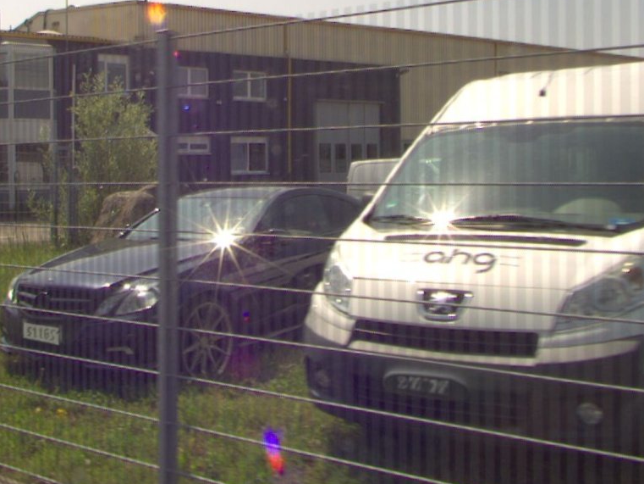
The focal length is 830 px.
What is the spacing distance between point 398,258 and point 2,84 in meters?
33.0

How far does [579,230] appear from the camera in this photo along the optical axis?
4.42 meters

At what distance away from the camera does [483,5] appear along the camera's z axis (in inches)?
110

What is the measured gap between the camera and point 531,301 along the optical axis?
12.9 ft

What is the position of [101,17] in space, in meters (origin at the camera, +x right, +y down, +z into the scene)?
(-9.83, -9.63, 35.60)

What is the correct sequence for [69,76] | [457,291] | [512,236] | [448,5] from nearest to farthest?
[448,5]
[457,291]
[512,236]
[69,76]

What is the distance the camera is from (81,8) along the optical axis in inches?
1460

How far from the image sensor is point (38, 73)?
96.9 ft

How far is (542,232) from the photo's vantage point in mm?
4425

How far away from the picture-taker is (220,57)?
35.7 metres

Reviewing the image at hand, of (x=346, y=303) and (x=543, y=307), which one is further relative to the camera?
(x=346, y=303)

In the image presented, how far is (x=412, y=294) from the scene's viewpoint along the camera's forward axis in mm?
4180

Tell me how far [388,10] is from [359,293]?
5.76 ft

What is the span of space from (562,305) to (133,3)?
32.3 m

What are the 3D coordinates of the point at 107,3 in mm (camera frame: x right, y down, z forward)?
(-9476, -10068, 35116)

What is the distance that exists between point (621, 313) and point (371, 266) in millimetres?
1191

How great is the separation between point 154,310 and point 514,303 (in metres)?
2.63

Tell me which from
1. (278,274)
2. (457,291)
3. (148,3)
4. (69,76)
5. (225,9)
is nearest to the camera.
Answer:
(278,274)

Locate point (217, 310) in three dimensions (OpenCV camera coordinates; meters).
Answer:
(-0.78, 0.48, 6.12)

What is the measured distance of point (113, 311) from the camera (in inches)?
225

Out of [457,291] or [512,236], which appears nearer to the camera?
[457,291]

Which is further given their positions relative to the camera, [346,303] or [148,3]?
[148,3]

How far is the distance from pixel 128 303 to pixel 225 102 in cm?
3110
